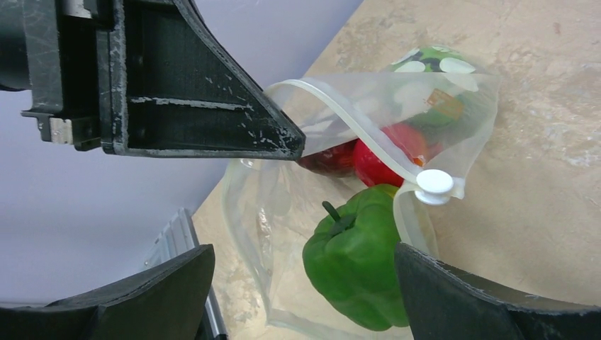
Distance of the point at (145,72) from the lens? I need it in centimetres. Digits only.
13.3
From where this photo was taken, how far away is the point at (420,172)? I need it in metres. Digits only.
0.142
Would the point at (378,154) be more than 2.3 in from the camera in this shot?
yes
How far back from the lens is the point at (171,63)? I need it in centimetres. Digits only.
13.4
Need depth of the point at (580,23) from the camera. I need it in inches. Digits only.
11.0
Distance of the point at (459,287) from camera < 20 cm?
yes
